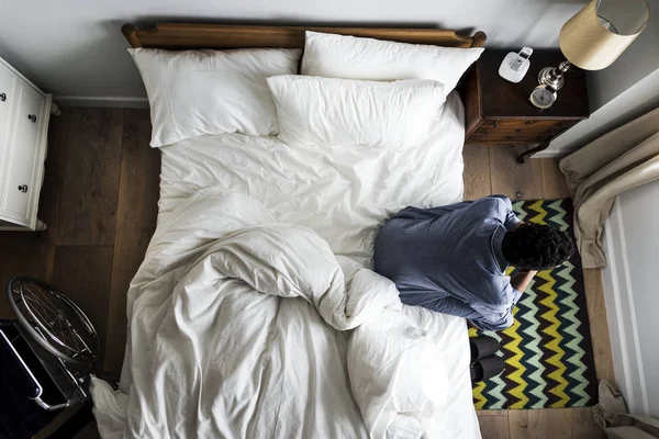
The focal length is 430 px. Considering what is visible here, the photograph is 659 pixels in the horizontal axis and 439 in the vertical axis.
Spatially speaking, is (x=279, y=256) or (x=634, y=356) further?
(x=634, y=356)

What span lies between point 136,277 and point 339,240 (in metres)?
0.78

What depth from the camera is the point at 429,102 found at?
5.61 ft

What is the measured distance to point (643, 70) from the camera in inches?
65.9

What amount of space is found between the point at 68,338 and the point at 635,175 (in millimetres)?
2503

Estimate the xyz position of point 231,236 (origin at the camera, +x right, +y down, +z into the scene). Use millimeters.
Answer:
(-359, 62, 1554)

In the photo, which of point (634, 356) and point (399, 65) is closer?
point (399, 65)

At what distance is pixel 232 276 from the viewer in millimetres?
1473

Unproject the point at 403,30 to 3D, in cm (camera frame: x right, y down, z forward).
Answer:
(30, -78, 174)

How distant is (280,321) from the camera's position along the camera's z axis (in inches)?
58.2

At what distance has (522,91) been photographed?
1.84 metres

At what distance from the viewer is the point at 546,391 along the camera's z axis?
6.95 feet

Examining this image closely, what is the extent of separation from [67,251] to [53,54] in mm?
901

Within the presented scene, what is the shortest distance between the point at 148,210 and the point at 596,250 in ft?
7.53

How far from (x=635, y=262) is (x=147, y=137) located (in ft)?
8.15

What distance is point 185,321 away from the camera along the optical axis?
1431 millimetres

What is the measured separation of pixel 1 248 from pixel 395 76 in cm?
200

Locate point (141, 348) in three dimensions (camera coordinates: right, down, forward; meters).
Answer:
(-0.65, 0.45, 1.47)

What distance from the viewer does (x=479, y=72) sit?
1.85 meters

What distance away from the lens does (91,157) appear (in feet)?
7.04

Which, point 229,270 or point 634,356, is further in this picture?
point 634,356

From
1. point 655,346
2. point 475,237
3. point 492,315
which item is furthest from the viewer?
point 655,346

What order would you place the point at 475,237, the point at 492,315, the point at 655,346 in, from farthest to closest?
the point at 655,346 → the point at 492,315 → the point at 475,237
